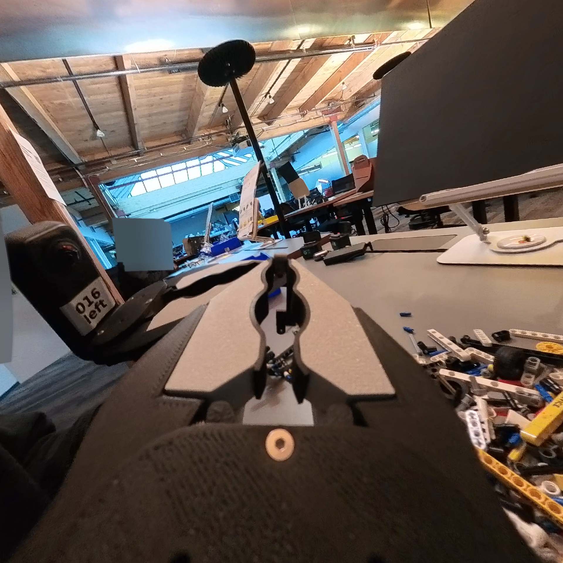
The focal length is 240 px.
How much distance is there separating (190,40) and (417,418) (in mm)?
2997

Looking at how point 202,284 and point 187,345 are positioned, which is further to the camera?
point 202,284

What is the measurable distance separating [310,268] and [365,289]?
308 millimetres

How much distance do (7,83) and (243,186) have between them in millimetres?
3022

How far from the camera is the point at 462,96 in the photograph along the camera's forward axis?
0.389 metres

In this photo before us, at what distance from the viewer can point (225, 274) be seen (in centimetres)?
17.8

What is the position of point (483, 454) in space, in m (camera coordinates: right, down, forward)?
(0.144, 0.123, 0.168)

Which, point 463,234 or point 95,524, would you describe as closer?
point 95,524

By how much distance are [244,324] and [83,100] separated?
17.369ft

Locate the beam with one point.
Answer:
(289,300)

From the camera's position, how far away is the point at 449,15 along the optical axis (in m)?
3.644

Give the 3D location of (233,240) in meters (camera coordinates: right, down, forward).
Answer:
(-0.444, -0.374, 2.175)

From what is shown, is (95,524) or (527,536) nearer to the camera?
(95,524)

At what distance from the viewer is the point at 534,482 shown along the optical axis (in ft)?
0.504

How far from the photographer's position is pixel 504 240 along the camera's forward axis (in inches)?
17.71

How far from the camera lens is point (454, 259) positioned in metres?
0.476

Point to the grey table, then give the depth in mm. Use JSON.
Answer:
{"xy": [396, 289], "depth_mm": 456}

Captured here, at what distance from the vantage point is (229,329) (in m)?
0.083

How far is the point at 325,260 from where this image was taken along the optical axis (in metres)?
0.754
